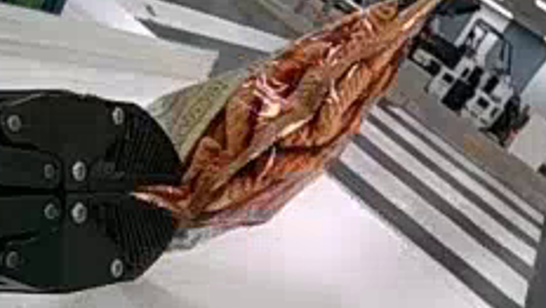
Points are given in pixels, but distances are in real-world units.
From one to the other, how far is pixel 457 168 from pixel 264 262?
5.296m

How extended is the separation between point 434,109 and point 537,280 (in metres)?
4.128

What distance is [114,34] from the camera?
61.7cm

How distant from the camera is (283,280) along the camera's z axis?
0.419 meters

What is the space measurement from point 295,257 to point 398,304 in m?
0.115

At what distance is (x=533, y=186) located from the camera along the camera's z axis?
20.947 ft

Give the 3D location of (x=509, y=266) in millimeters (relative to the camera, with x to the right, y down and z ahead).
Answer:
(1648, 787, 3342)

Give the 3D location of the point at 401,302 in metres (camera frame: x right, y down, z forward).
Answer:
(0.127, 0.146, 0.485)

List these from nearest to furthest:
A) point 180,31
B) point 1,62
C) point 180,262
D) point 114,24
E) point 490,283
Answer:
point 180,262 < point 1,62 < point 114,24 < point 490,283 < point 180,31

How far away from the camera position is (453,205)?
12.876 ft

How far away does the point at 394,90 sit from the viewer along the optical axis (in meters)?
6.644

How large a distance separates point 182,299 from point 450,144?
6.692 metres

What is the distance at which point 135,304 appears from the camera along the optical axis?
1.056ft

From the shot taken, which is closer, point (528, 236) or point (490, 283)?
point (490, 283)

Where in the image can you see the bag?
(293, 114)

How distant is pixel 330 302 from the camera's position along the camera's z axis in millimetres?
425

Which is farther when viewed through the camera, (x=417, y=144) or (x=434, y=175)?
(x=417, y=144)

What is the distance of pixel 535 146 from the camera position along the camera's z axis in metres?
7.995
